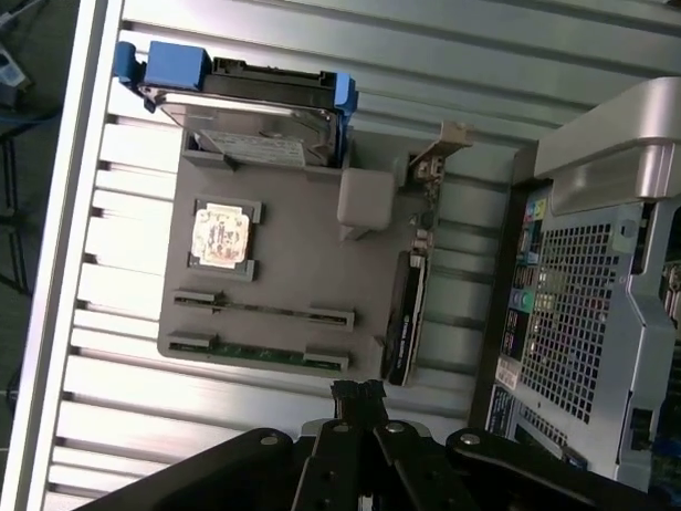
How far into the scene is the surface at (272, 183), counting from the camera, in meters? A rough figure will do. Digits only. 0.36
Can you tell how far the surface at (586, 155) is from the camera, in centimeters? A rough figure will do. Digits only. 25
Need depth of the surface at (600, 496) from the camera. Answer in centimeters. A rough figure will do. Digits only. 8
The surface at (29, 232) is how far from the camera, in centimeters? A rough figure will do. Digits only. 119
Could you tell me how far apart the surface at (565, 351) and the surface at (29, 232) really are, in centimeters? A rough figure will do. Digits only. 137
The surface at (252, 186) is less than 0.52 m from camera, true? Yes
